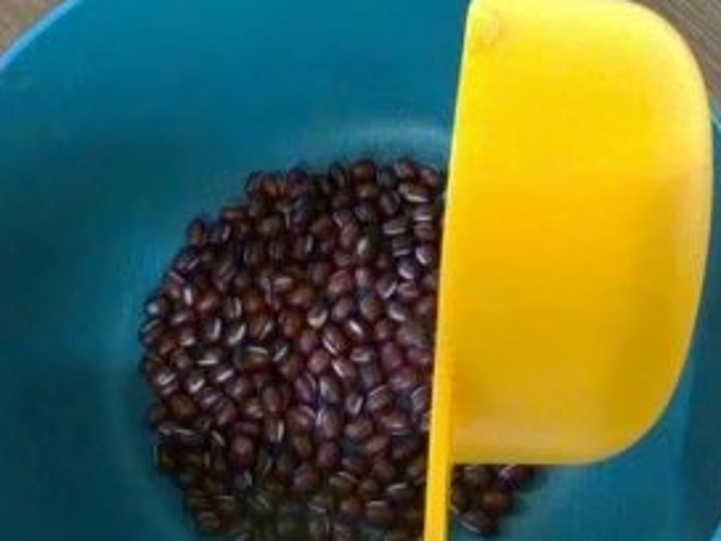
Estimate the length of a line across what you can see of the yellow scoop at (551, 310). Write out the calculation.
Real size ≈ 2.7 cm
Edge pixels: (441, 302), (692, 321)
Size in the image = √((692 − 441)² + (321 − 302)²) = 252 px
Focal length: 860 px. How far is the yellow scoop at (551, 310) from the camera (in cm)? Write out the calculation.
Distance = focal length × real size / size in the image = 860 × 2.7 / 252 = 9.2 cm
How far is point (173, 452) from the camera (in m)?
0.212
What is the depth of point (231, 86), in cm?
21.4
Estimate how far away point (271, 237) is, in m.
0.227
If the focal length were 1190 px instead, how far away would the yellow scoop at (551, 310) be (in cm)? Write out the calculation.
Distance = focal length × real size / size in the image = 1190 × 2.7 / 252 = 12.8 cm
